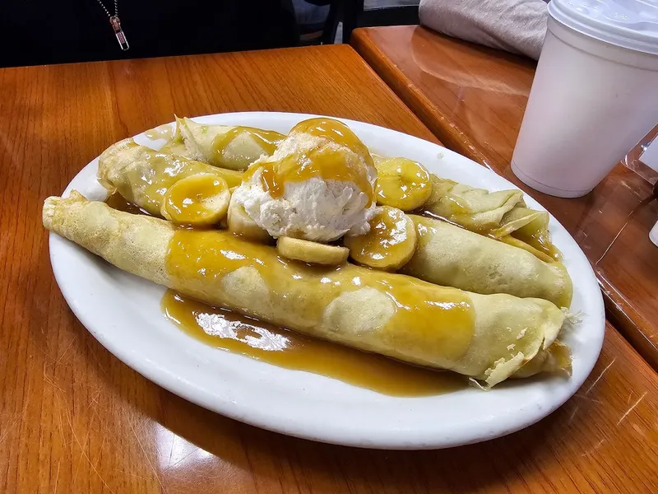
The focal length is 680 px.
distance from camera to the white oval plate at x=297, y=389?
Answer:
32.1 centimetres
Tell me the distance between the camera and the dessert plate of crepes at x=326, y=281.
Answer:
33.7 centimetres
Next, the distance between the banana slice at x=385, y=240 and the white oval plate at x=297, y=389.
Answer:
8.8 centimetres
